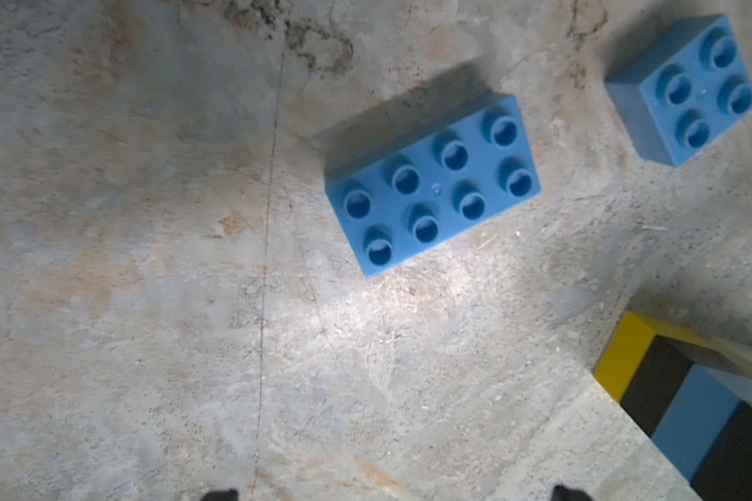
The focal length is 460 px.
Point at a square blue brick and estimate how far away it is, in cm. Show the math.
Position in the image: (682, 94)
Endpoints: (651, 45), (720, 134)
Size in the image = √((720 − 651)² + (134 − 45)²) = 113 px
Actual size ≈ 3.5 cm
Depth = focal length × actual size / size in the image = 460 × 3.5 / 113 = 14.2 cm
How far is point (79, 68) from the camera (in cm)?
13.4
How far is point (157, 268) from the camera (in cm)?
15.7
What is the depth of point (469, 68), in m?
0.150
